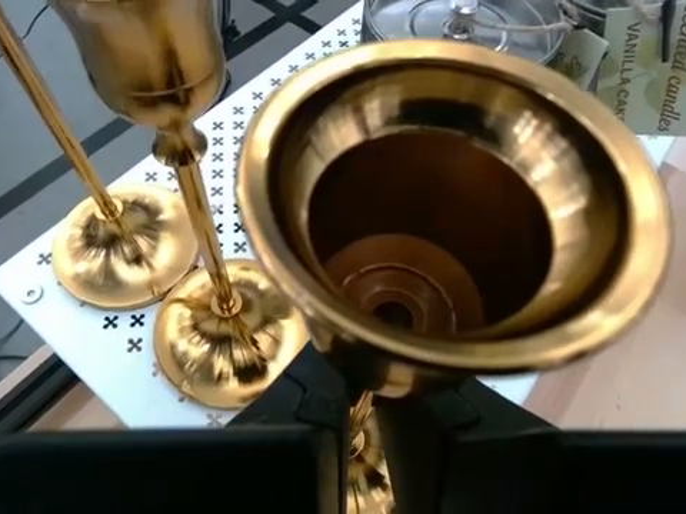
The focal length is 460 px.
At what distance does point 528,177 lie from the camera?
8.1cm

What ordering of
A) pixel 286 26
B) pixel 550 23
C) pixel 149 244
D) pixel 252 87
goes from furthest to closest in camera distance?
1. pixel 286 26
2. pixel 252 87
3. pixel 149 244
4. pixel 550 23

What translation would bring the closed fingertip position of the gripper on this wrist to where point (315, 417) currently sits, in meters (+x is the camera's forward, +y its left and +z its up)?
(-0.048, 0.008, -0.001)

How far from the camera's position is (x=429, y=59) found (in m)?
0.08

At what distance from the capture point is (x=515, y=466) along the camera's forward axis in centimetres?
4.2

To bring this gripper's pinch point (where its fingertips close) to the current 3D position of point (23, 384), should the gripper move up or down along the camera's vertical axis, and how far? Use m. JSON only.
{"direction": "down", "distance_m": 0.065}

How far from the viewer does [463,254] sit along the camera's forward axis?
0.308 feet

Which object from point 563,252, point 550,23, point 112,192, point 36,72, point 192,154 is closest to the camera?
point 563,252

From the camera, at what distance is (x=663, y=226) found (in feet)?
0.21

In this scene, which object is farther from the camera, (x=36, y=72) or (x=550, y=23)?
(x=550, y=23)

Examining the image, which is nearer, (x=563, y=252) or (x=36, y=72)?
(x=563, y=252)

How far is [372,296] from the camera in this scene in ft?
0.32

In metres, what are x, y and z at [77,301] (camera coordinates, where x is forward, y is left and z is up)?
(0.197, 0.117, -0.020)

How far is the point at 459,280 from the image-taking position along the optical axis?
9.5 centimetres

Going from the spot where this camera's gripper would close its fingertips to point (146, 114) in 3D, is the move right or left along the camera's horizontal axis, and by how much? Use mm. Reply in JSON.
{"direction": "left", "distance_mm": 39}

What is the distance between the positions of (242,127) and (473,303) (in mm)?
199

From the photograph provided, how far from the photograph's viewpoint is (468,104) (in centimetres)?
8.0

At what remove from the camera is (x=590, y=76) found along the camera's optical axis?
0.604 feet

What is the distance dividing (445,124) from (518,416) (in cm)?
5.0

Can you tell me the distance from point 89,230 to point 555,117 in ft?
0.63

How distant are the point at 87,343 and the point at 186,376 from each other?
0.05 meters

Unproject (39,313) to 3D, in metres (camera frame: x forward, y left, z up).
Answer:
(0.193, 0.132, -0.025)

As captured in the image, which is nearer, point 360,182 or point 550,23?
point 360,182

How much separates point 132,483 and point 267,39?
1.99 meters

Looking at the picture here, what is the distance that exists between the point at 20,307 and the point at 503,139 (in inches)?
8.16

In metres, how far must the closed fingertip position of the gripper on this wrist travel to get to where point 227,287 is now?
0.07

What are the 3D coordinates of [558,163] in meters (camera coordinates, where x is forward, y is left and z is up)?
(0.077, -0.035, 0.015)
